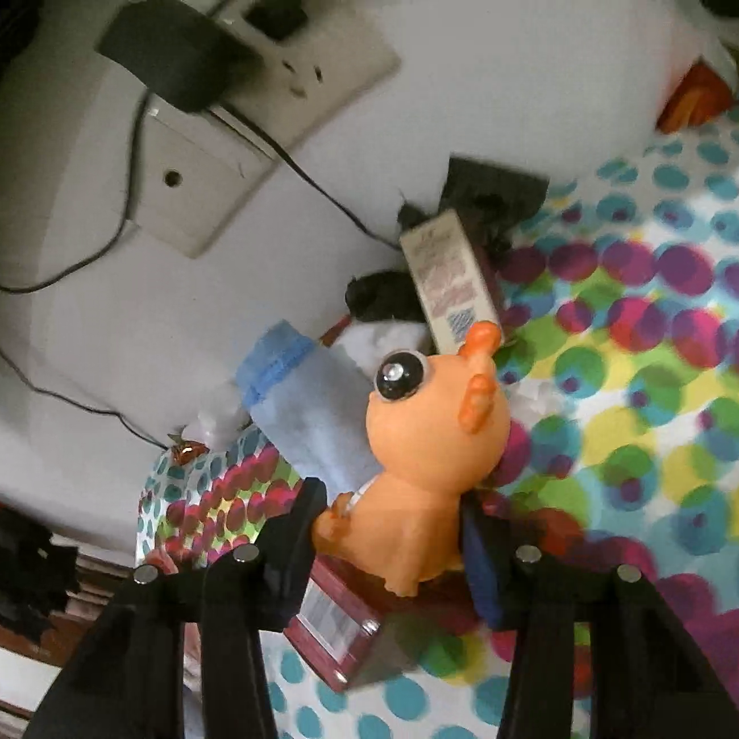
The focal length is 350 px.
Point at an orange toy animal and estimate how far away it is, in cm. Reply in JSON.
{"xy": [437, 414], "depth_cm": 8.9}
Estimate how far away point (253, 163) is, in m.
0.15
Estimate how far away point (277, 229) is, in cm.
19.0
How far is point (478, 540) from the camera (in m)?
0.08
